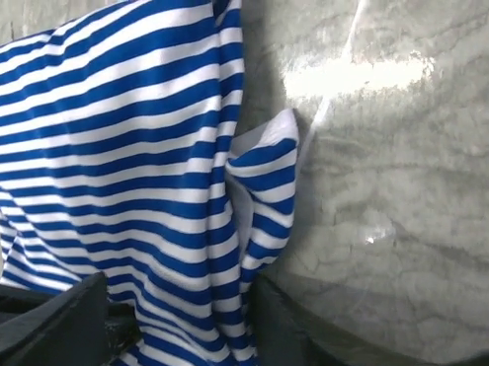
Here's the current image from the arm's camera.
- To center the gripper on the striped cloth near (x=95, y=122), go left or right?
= left
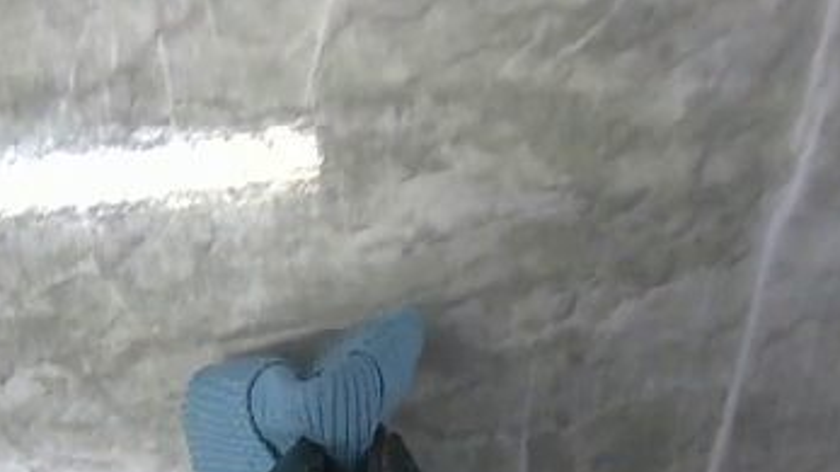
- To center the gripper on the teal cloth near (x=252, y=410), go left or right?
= left
